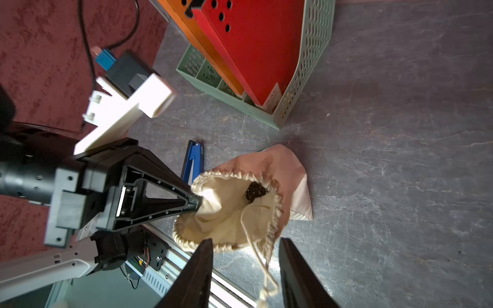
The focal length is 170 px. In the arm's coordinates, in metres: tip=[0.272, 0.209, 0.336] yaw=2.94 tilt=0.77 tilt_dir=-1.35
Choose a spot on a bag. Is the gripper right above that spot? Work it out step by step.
Bag: pixel (219, 219)
Going straight down, the gripper lands at: (265, 233)
Gap right in the picture ≈ -0.061 m
Gap up in the picture ≈ 0.002 m
Picture right, in the arm's axes = (cos(yaw), sin(yaw)) = (cos(2.94), sin(2.94)) = (-0.980, 0.200)
Picture up, in the arm's axes = (-sin(yaw), cos(yaw)) = (-0.200, -0.980)
Move = gap right × picture right + gap up × picture up = -0.061 × (-0.980, 0.200) + 0.002 × (-0.200, -0.980) = (0.059, -0.014) m
Target = tip + move = (0.272, 0.209) + (0.059, -0.014) = (0.331, 0.195) m
Length of the move = √(0.059² + (-0.014)²) = 0.061 m
Lined up (within 0.02 m)? 0.061 ≥ 0.02, so no
